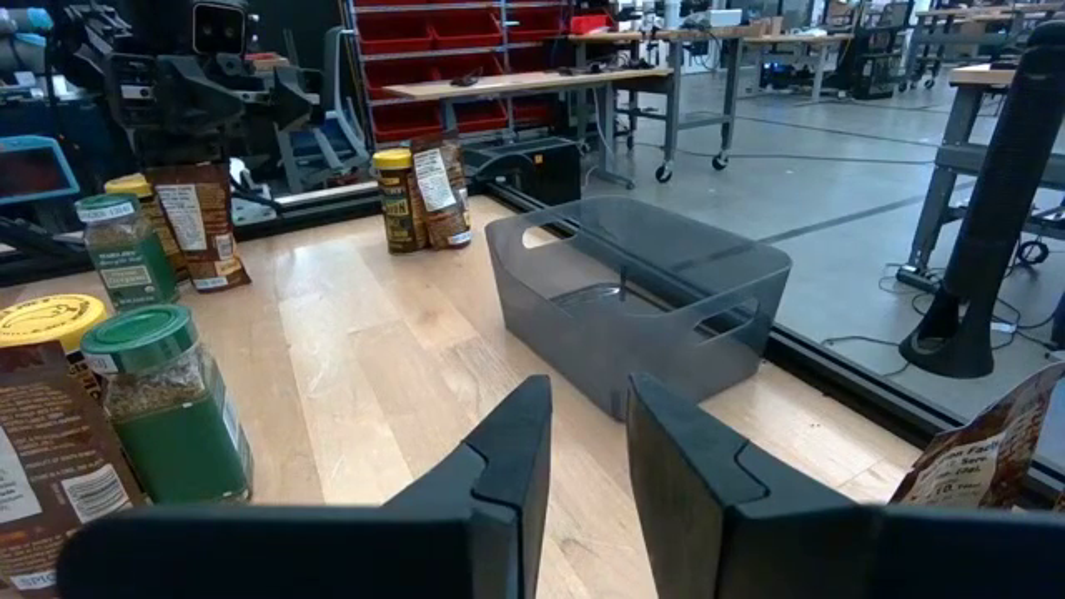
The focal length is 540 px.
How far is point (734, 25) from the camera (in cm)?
382.1
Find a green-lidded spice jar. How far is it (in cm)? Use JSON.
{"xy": [123, 247], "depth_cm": 46.1}
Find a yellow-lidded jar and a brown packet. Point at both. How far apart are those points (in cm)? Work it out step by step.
Yellow-lidded jar: pixel (54, 316), depth ≈ 26.2 cm
Brown packet: pixel (193, 193), depth ≈ 49.9 cm
Gap across the image ≈ 13.6 cm
Depth gap = 49.9 - 26.2 = 23.7 cm
Straight-line distance = sqrt(gap across the image^2 + depth gap^2) = sqrt(13.6^2 + 23.7^2) = 27.3 cm
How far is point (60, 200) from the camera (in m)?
2.17
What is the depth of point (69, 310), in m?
0.27
